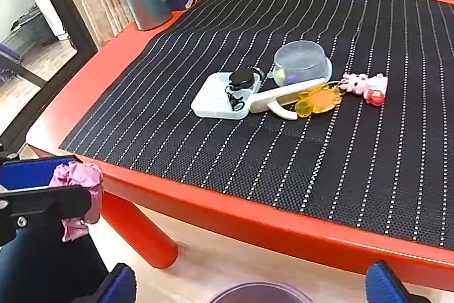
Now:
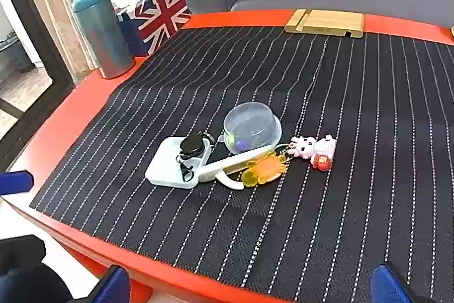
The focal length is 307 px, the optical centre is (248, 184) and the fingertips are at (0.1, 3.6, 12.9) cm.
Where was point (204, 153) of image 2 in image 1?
[254, 86]
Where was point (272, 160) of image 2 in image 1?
[325, 92]
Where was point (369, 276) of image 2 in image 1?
[431, 206]
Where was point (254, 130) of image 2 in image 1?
[306, 65]
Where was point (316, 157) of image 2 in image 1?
[369, 92]
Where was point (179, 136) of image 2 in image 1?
[226, 71]
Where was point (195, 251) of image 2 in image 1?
[247, 177]
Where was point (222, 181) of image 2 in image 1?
[274, 110]
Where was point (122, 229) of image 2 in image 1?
[164, 160]
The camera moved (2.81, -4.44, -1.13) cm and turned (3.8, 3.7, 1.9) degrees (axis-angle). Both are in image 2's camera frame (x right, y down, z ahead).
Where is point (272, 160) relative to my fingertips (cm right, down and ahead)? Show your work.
Same point in image 1: (325, 92)
Lens distortion: too large to triangulate
Depth ≈ 27.7 cm
Right of the camera = (x - centre x) * depth / focal length = (272 - 248) * 27.7 / 307 = 2.2 cm
Down from the camera = (y - centre y) * depth / focal length = (160 - 184) * 27.7 / 307 = -2.2 cm
Offset = (right, down, depth) - fingertips = (2.2, -2.2, 27.7) - (0.1, 3.6, 12.9) = (2.1, -5.8, 14.8) cm
Between the fingers? no
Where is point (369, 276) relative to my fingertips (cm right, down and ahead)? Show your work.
Same point in image 1: (431, 206)
Lens distortion: too large to triangulate
Depth ≈ 20.8 cm
Right of the camera ≈ 9.0 cm
Down from the camera ≈ 6.9 cm
Offset = (right, down, depth) - fingertips = (9.0, 6.9, 20.8) - (0.1, 3.6, 12.9) = (8.9, 3.3, 7.9) cm
Between the fingers? no
